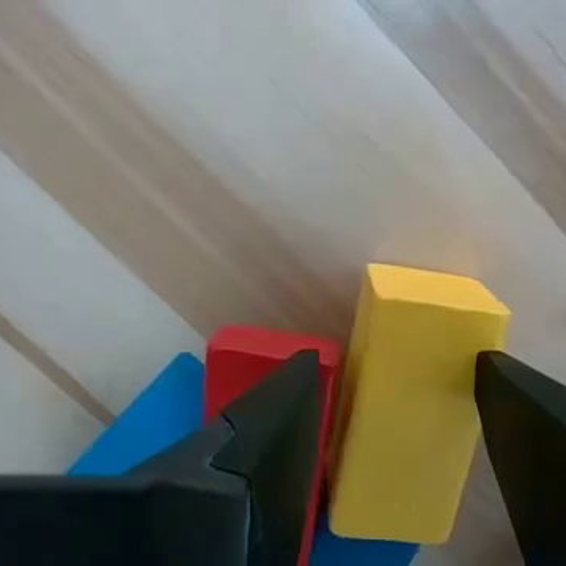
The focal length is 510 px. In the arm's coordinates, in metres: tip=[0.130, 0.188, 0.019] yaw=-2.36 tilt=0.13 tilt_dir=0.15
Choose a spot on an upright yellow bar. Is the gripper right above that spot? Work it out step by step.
Upright yellow bar: pixel (411, 392)
Going straight down, the gripper lands at: (401, 373)
Offset right in the image ≈ 0.002 m
Offset up in the image ≈ -0.002 m
Image right, in the arm's axes = (cos(yaw), sin(yaw)) = (cos(-2.36), sin(-2.36)) = (-0.710, -0.704)
Image up, in the arm's axes = (-sin(yaw), cos(yaw)) = (0.704, -0.710)
Move = offset right · image right + offset up · image up = 0.002 · (-0.710, -0.704) + (-0.002) · (0.704, -0.710) = (-0.003, 0.000) m
Target = tip + move = (0.130, 0.188) + (-0.003, 0.000) = (0.127, 0.188) m
Distance to move = √((-0.003)² + 0.000²) = 0.003 m
Lined up (within 0.02 m)? 0.003 < 0.02, so yes
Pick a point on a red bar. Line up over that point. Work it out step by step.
Red bar: pixel (253, 362)
Going straight down, the gripper lands at: (401, 373)
Offset right in the image ≈ -0.031 m
Offset up in the image ≈ 0.003 m
Image right, in the arm's axes = (cos(yaw), sin(yaw)) = (cos(-2.36), sin(-2.36)) = (-0.710, -0.704)
Image up, in the arm's axes = (-sin(yaw), cos(yaw)) = (0.704, -0.710)
Move = offset right · image right + offset up · image up = -0.031 · (-0.710, -0.704) + 0.003 · (0.704, -0.710) = (0.024, 0.020) m
Target = tip + move = (0.130, 0.188) + (0.024, 0.020) = (0.154, 0.208) m
Distance to move = √(0.024² + 0.020²) = 0.031 m
Lined up already (within 0.02 m)? 0.031 ≥ 0.02, so no
